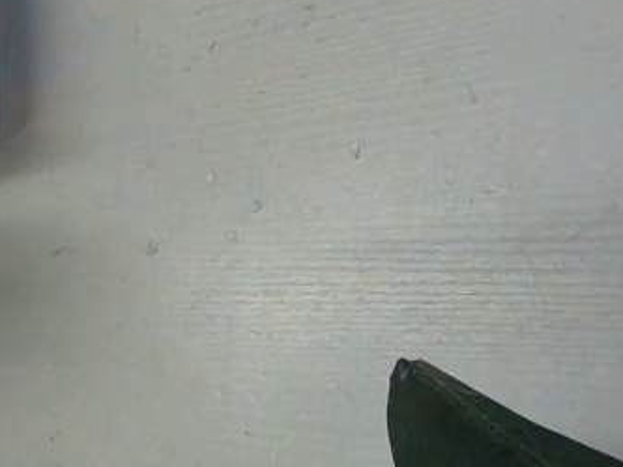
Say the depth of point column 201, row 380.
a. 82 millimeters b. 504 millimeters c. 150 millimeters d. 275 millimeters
d
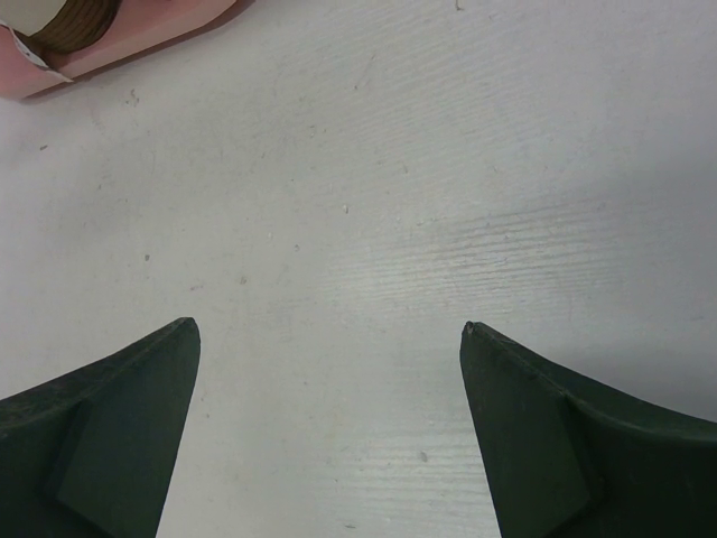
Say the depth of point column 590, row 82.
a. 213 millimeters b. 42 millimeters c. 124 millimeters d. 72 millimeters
a
